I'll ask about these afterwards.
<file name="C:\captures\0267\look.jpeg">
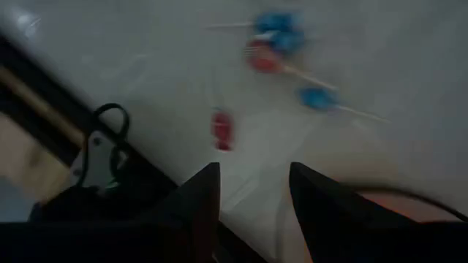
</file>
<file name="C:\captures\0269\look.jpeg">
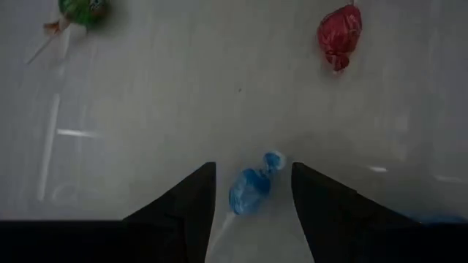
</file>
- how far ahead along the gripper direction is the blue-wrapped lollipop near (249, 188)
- Approx. 1.7 cm.
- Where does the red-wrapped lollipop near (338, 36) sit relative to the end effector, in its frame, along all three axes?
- Right 4.3 cm, up 6.1 cm and forward 3.6 cm.
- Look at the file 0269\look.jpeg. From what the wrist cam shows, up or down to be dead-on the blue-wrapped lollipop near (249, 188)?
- Down.
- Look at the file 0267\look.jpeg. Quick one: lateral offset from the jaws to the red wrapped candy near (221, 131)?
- Left 2.6 cm.
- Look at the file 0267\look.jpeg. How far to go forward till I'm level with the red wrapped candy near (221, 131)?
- Approx. 15.5 cm.
